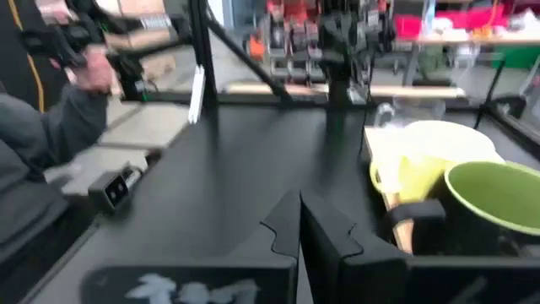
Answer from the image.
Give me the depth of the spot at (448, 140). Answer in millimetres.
I'd say 294 millimetres.

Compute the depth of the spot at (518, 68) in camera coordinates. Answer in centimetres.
The camera is 270.7 centimetres from the spot at (518, 68).

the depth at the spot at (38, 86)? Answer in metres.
It's about 1.969 metres away.

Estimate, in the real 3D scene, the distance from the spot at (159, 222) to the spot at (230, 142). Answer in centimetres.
~23.1 centimetres

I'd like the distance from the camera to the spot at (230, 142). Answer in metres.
Somewhere near 0.567 metres.

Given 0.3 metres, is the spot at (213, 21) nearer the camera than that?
nope

